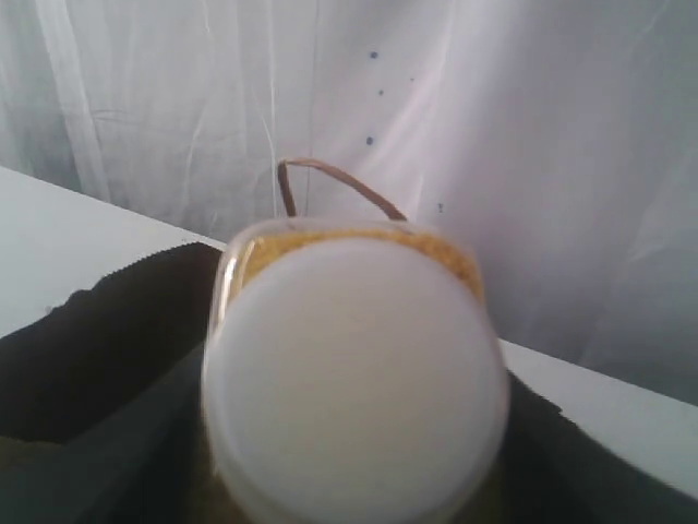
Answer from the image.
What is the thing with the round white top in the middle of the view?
It is a clear container with a white lid and something yellow-orange inside.
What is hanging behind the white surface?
A pale, wrinkled sheet or curtain
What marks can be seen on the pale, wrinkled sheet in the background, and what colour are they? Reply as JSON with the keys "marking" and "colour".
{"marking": "small spots", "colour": "dark blue"}
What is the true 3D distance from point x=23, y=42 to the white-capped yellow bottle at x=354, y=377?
95.5 cm
